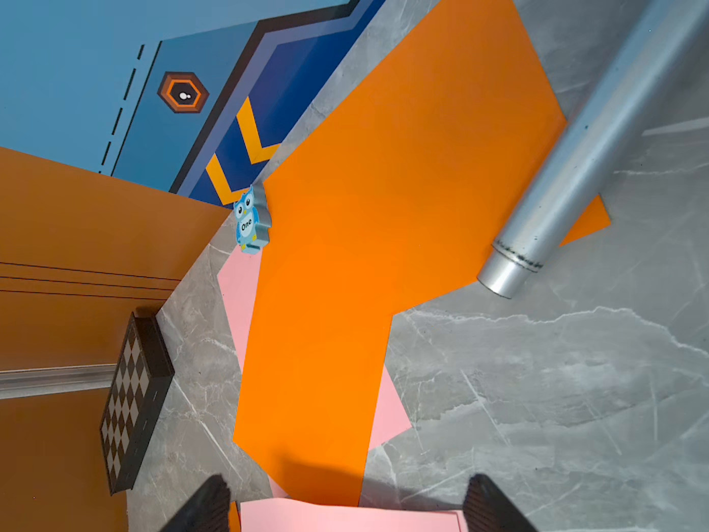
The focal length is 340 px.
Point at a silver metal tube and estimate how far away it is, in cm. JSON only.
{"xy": [672, 24], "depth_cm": 15.5}
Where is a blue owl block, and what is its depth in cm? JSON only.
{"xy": [251, 213], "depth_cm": 41.8}
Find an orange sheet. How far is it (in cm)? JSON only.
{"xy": [394, 196], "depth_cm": 29.7}
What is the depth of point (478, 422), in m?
0.24
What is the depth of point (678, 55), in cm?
15.6
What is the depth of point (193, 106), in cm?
36.8
